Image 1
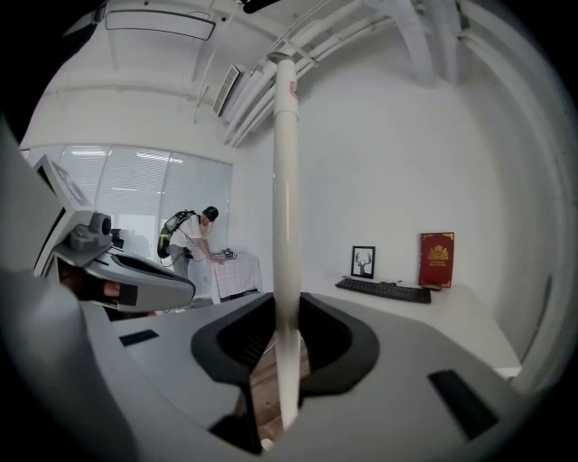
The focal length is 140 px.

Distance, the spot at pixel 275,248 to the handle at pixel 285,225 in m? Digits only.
0.02
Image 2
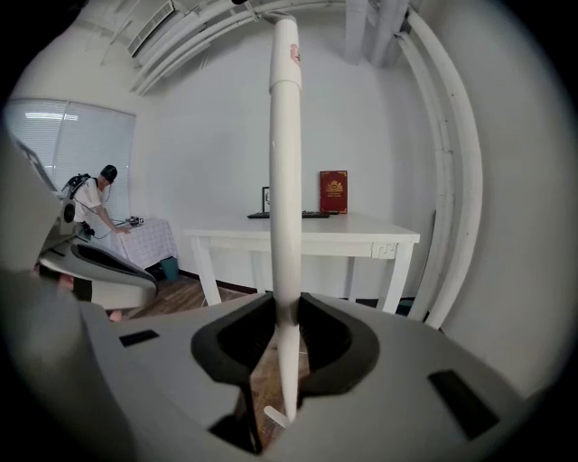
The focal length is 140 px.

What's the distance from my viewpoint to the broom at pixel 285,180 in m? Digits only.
0.09
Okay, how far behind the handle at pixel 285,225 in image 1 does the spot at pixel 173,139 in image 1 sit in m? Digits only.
1.47
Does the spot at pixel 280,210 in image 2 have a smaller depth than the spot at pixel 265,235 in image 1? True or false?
true
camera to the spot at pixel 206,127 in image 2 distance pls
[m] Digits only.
0.98
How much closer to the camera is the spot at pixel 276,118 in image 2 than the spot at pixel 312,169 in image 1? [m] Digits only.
1.09
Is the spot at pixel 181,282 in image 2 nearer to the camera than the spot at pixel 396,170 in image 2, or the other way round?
spot at pixel 396,170 in image 2
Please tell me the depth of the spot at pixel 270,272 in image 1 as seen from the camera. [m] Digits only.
1.61
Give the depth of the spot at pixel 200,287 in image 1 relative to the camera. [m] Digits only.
1.79
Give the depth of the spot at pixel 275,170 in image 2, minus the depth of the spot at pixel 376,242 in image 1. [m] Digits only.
-0.66
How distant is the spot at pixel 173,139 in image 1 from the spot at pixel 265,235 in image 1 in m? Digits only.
2.19
